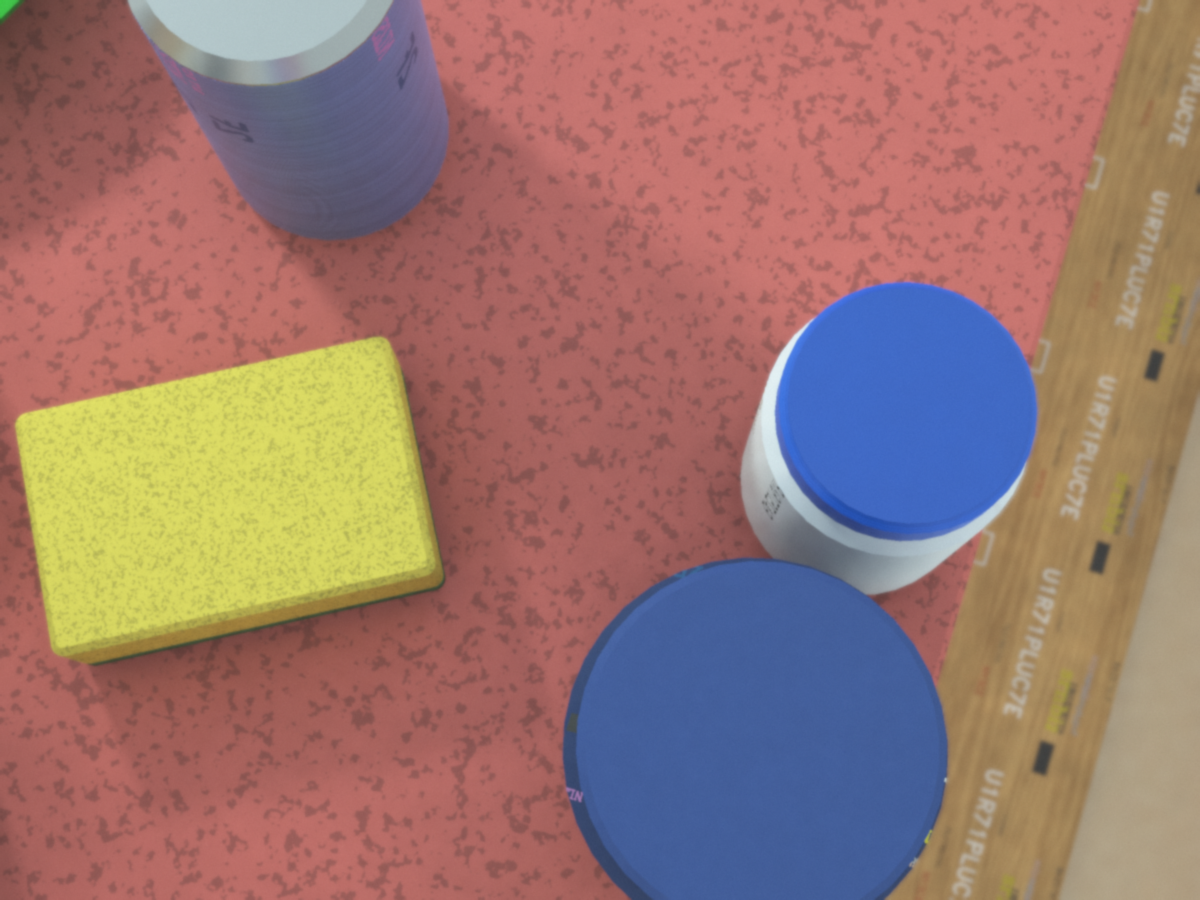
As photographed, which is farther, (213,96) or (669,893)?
(213,96)

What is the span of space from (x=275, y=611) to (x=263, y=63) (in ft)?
0.48

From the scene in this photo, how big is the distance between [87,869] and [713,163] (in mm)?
265

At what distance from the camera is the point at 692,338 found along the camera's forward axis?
0.53m

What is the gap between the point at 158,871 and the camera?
19.62 inches

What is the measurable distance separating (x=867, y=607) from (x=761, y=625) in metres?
0.02

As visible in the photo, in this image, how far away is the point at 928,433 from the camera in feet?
1.37

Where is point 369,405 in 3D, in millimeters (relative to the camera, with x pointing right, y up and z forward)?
(-61, 12, 490)

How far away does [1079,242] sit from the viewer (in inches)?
56.86

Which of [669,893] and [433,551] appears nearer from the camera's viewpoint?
[669,893]

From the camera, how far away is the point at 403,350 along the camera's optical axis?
0.53 metres

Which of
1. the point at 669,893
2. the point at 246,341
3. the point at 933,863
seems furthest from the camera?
the point at 933,863

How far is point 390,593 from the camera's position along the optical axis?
1.637ft

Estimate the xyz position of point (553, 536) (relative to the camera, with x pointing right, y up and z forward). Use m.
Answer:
(-0.013, -0.024, 0.516)

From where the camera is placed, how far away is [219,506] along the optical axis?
0.48 meters

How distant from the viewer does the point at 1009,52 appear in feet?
1.78

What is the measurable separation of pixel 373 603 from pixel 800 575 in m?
0.16
